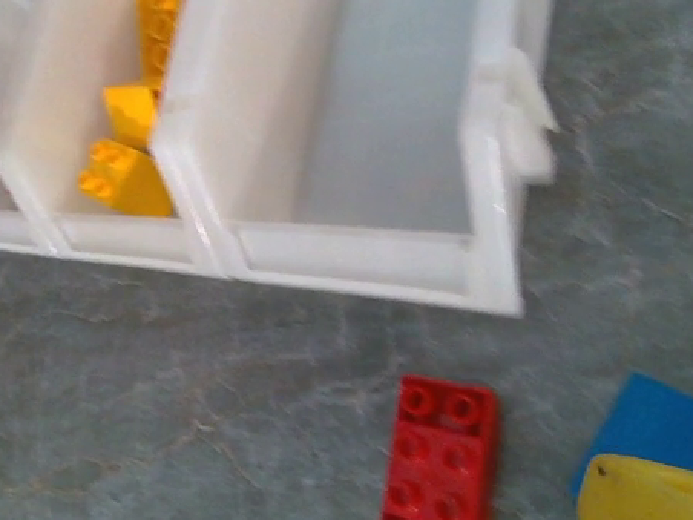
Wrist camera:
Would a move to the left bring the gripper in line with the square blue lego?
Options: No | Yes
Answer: No
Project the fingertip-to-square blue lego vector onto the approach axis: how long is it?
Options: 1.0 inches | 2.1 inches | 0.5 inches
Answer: 2.1 inches
